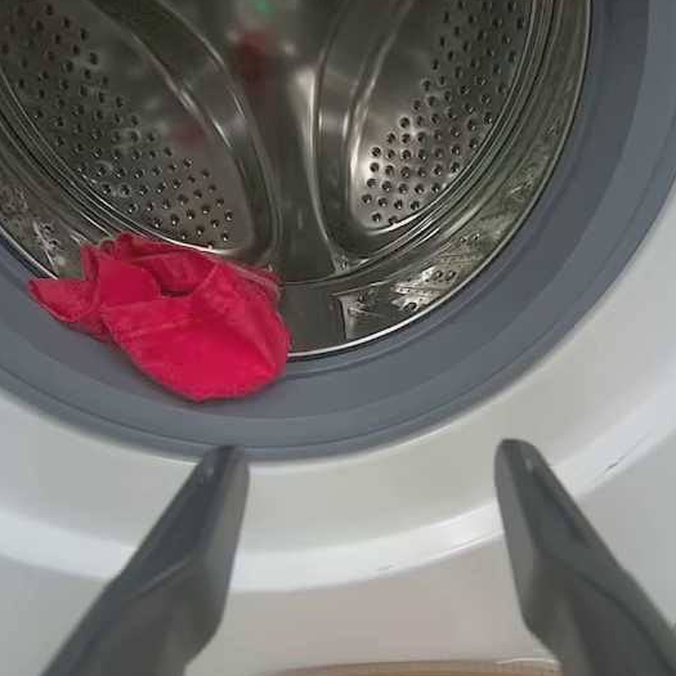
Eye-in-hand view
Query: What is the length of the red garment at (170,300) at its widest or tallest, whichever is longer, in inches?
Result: roughly 5.1 inches
